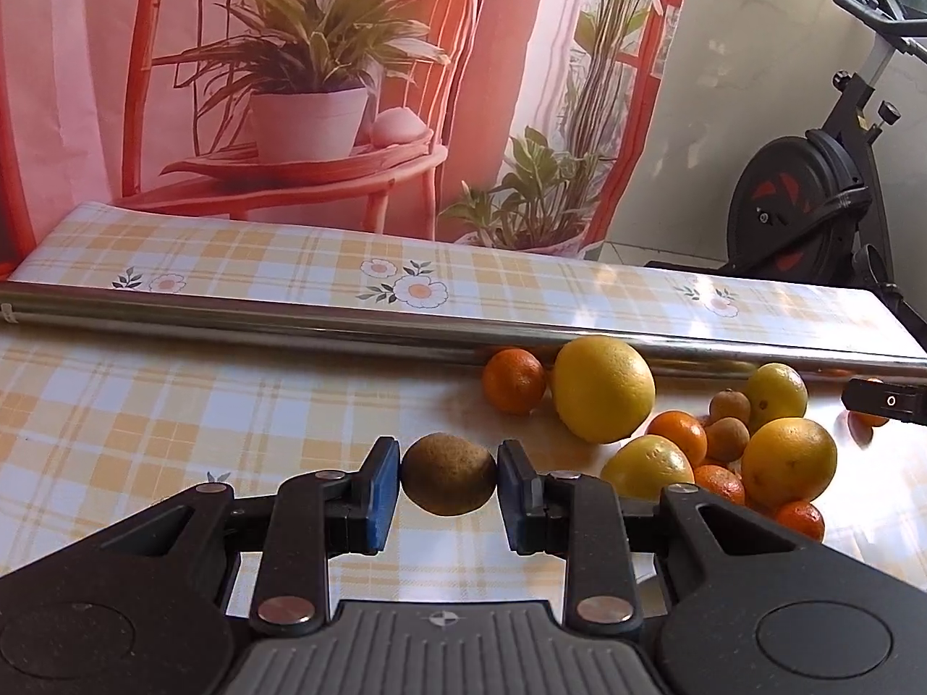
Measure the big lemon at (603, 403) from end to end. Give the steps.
Real size ≈ 5.6 cm
Endpoints: (603, 337), (603, 442)
Size in the image = 442 - 337 = 105 px
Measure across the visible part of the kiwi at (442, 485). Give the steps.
Real size ≈ 2.2 cm
Endpoints: (431, 513), (463, 439)
Size in the image = √((463 - 431)² + (513 - 439)²) = 81 px
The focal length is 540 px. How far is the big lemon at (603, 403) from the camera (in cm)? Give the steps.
Distance = focal length · real size / size in the image = 540 · 5.6 / 105 = 28.8 cm
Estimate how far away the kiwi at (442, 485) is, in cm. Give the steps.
Distance = focal length · real size / size in the image = 540 · 2.2 / 81 = 14.7 cm
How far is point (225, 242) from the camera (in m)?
0.400
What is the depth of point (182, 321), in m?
0.291
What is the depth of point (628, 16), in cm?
75.6
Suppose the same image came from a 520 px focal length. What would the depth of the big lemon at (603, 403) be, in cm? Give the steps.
Distance = focal length · real size / size in the image = 520 · 5.6 / 105 = 27.7 cm
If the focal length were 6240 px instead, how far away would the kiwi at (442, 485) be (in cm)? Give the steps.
Distance = focal length · real size / size in the image = 6240 · 2.2 / 81 = 169.5 cm
